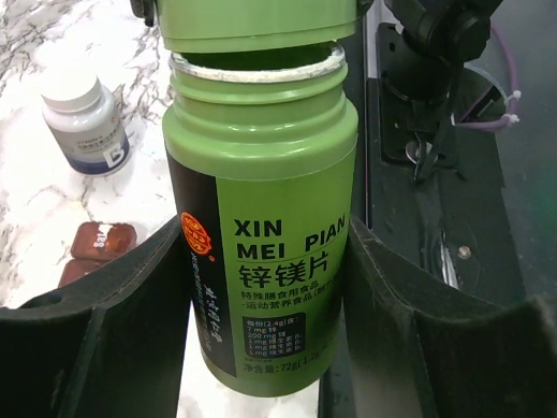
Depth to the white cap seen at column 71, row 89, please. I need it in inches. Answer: around 11 inches
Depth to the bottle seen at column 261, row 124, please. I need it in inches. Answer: around 3 inches
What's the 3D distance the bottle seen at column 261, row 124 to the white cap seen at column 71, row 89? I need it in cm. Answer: around 25 centimeters
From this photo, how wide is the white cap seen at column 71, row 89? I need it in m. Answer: around 0.04 meters
